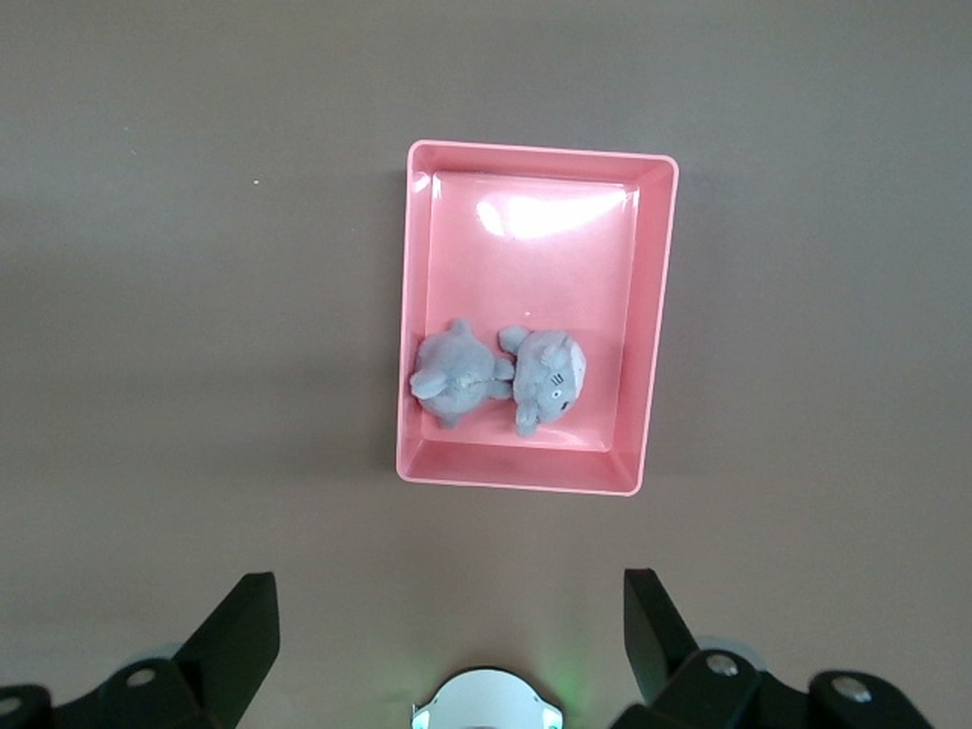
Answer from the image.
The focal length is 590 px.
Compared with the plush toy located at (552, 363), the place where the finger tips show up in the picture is lower.
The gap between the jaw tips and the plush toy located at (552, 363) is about 42.3cm.
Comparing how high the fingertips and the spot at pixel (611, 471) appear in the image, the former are lower.
